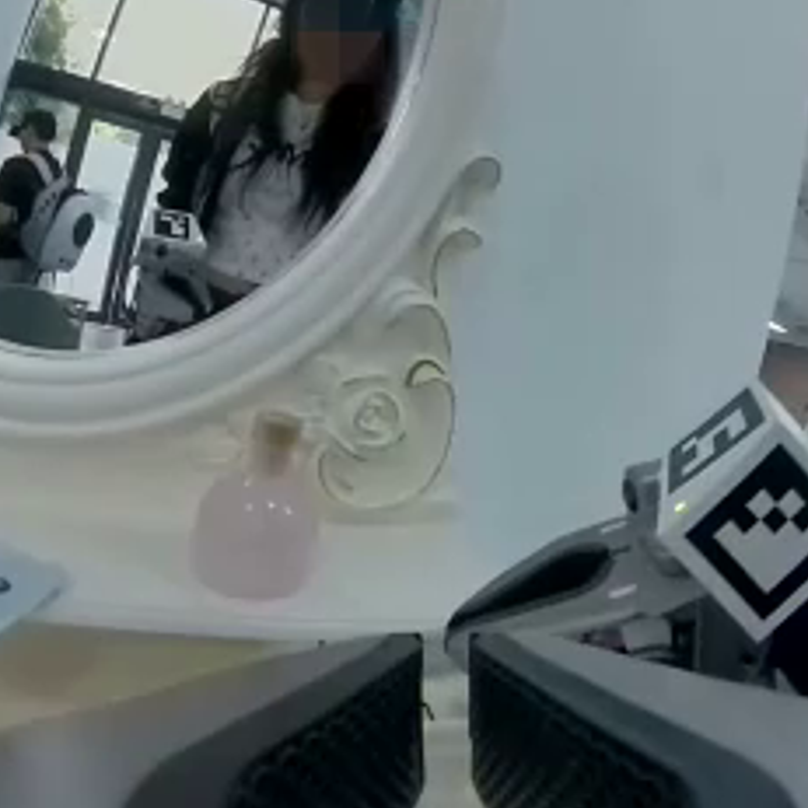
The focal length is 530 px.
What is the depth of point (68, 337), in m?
0.31
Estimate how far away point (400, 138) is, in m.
0.38
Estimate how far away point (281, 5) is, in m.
0.34
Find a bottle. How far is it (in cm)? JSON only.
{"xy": [260, 515], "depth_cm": 29.4}
